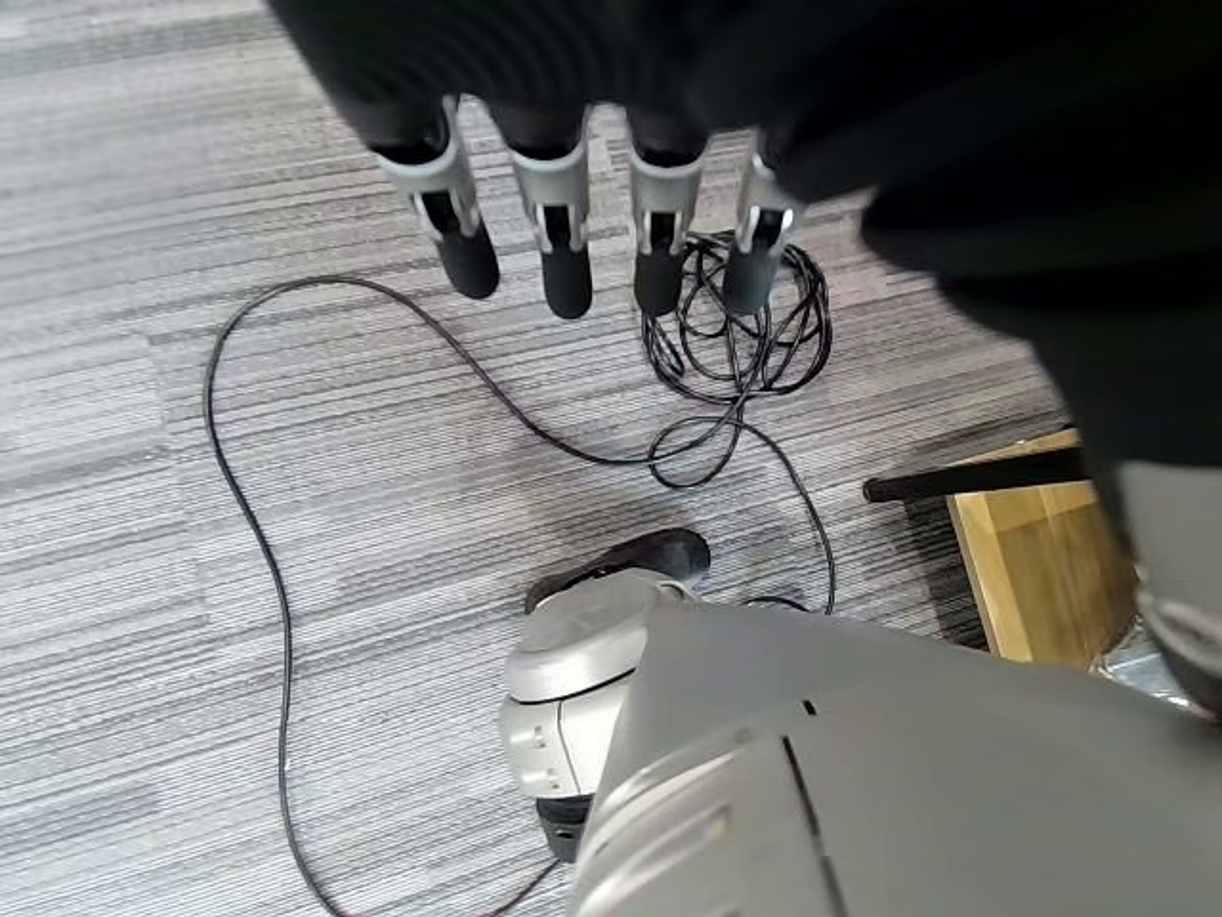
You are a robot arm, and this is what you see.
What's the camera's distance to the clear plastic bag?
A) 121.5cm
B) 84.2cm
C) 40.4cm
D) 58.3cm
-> D
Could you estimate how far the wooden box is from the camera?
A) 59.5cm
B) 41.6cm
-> A
